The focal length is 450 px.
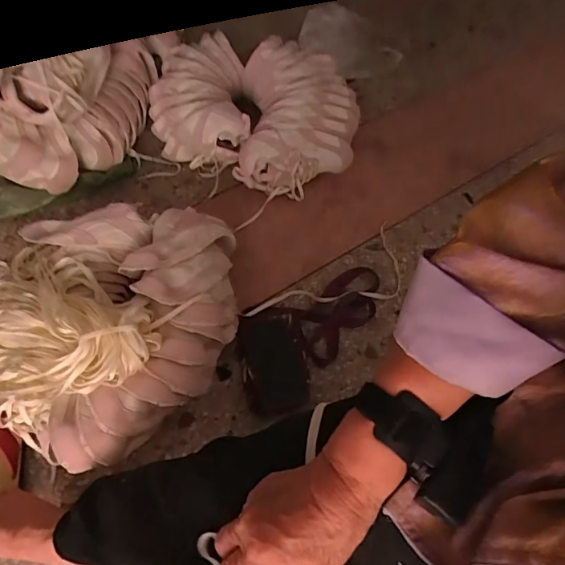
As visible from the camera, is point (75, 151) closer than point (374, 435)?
No

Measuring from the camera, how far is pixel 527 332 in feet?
0.87

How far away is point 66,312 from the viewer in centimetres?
64.4

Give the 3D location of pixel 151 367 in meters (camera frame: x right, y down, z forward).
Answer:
(-0.186, 0.120, 0.638)

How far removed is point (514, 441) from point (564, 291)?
0.371ft

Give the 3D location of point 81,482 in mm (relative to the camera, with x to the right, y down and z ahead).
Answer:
(-313, 311, 699)

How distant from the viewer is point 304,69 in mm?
1092

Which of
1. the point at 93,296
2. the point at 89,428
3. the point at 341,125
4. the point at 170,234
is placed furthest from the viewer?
the point at 341,125

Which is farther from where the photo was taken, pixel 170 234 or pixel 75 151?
pixel 75 151

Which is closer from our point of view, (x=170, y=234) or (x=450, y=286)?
(x=450, y=286)

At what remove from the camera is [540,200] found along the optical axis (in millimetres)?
257

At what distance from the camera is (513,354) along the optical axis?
272 mm

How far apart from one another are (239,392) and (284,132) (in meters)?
0.55

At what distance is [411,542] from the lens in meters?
0.31

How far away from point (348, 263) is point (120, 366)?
20.11 inches

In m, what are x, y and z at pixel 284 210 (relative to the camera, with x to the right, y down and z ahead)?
(0.004, -0.161, 1.004)

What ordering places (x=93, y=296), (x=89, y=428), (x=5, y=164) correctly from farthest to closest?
(x=5, y=164) > (x=93, y=296) > (x=89, y=428)

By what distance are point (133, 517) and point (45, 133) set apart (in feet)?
2.48

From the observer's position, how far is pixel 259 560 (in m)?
0.28

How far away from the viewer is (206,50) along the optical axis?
3.704ft

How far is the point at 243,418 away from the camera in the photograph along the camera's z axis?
2.440 ft

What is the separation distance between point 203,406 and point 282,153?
0.53 metres
